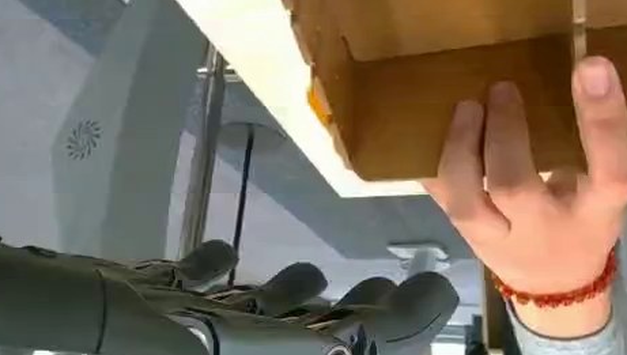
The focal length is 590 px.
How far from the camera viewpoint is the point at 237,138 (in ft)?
7.934

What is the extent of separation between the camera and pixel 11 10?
5.379 ft

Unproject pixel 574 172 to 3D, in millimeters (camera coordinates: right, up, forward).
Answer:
(103, 2, 239)

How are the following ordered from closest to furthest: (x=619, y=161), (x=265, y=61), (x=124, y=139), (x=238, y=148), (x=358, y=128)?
(x=619, y=161), (x=358, y=128), (x=265, y=61), (x=124, y=139), (x=238, y=148)

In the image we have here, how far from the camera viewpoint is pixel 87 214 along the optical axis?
114.1 cm

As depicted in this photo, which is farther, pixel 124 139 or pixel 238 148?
pixel 238 148

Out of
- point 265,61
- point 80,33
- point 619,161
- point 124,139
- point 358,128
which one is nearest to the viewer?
point 619,161

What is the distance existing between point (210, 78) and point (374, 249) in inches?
97.80

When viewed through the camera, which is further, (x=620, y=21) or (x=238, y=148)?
(x=238, y=148)

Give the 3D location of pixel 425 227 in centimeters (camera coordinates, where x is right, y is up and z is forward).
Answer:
(63.3, -28.7, 344.5)

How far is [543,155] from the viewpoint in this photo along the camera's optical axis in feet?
0.801

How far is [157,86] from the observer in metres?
1.293

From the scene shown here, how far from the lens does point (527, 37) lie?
262 mm

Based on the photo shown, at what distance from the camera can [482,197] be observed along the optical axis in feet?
0.784

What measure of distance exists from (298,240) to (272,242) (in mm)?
198

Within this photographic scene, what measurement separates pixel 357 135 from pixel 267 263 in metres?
4.312

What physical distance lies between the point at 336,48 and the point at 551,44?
3.65 inches

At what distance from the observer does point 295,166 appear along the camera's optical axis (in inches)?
105.53

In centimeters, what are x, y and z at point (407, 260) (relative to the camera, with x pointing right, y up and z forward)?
(61.7, -55.2, 400.1)

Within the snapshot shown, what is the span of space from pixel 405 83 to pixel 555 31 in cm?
6.7

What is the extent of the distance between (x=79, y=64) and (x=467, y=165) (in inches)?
74.86

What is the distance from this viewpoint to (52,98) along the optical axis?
215.1cm

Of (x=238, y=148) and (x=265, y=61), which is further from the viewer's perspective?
(x=238, y=148)
